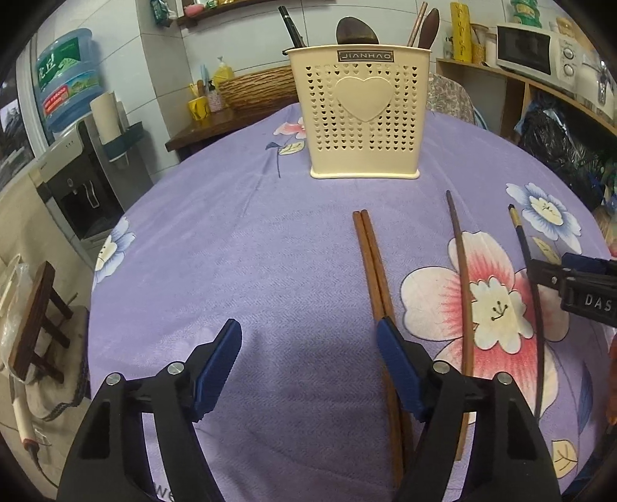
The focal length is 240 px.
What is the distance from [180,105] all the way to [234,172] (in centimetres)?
80.3

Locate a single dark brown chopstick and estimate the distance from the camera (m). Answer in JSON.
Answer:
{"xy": [461, 263], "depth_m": 0.160}

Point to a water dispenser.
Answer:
(77, 174)

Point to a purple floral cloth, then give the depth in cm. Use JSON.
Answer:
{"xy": [231, 251], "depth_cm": 20.1}

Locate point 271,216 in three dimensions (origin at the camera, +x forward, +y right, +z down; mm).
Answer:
(227, -37, -41)

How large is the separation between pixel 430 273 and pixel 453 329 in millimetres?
46

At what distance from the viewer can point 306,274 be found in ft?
0.572

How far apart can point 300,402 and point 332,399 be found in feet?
0.057

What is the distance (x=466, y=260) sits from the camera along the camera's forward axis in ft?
0.527

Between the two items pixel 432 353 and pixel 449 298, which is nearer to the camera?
pixel 432 353

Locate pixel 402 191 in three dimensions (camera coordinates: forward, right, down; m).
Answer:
(0.232, 0.099, -0.072)

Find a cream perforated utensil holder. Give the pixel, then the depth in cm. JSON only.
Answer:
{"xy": [364, 116], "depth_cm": 20.3}

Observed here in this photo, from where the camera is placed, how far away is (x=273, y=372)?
12.7cm

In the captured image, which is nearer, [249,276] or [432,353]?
[432,353]

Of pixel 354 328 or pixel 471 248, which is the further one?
pixel 471 248

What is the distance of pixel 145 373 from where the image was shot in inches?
5.03

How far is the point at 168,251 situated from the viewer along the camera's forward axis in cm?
21.4

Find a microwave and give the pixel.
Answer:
(540, 50)

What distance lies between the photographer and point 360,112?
20.0 centimetres

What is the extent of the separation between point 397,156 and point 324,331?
0.203 metres

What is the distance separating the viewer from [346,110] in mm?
202

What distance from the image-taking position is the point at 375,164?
246 millimetres

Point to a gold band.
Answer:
(515, 217)
